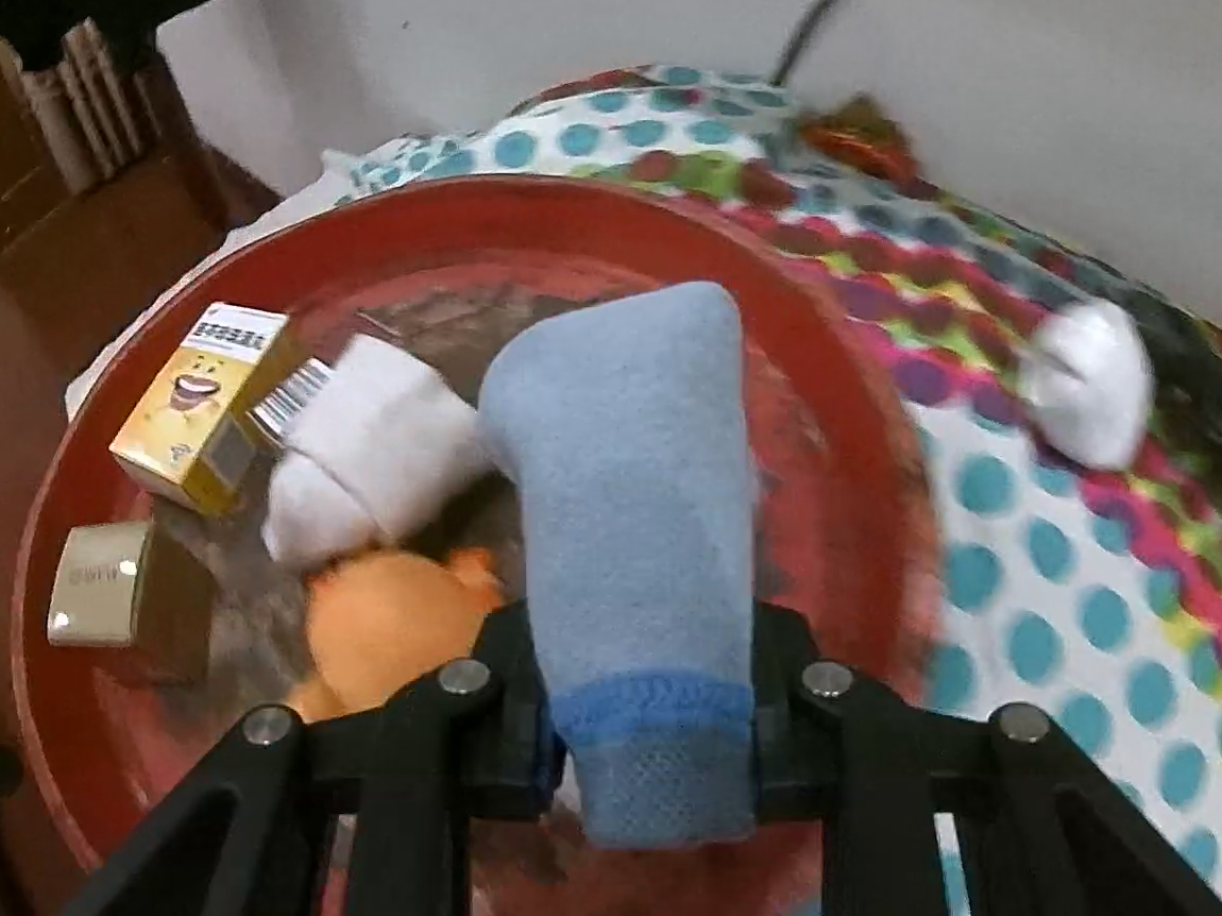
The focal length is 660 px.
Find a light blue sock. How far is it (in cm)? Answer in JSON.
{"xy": [614, 423], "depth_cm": 9.5}
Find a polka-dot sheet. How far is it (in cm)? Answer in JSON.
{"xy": [1099, 596], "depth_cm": 17.9}
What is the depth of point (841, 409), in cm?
21.5
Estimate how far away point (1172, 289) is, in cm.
26.9
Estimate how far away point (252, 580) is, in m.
0.196
